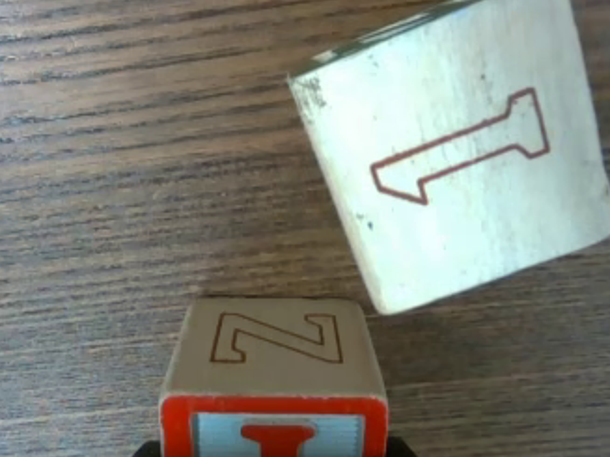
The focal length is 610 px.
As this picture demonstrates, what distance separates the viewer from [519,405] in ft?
0.366

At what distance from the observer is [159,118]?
9.5 centimetres

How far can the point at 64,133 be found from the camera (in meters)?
0.096

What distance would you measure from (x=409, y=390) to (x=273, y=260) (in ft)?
0.116

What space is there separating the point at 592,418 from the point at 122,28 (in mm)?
106

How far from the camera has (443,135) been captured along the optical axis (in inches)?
2.60

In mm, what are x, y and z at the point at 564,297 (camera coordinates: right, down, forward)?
(44, 12, 105)

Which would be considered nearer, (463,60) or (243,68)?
(463,60)

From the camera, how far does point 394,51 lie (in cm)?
6.3

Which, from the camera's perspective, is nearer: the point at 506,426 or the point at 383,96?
the point at 383,96

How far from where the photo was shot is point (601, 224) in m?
0.069

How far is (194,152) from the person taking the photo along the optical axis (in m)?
0.097

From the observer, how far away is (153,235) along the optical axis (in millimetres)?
101

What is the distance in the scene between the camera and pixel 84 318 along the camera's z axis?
0.106 metres

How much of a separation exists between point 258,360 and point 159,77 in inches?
1.80

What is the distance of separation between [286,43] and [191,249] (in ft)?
0.120

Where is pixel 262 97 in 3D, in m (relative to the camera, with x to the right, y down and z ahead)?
(-0.007, -0.020, 0.095)

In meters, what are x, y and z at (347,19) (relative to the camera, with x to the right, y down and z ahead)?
(0.006, -0.031, 0.091)

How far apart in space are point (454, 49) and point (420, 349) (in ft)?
0.196

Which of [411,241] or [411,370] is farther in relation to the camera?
[411,370]

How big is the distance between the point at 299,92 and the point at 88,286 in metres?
0.059
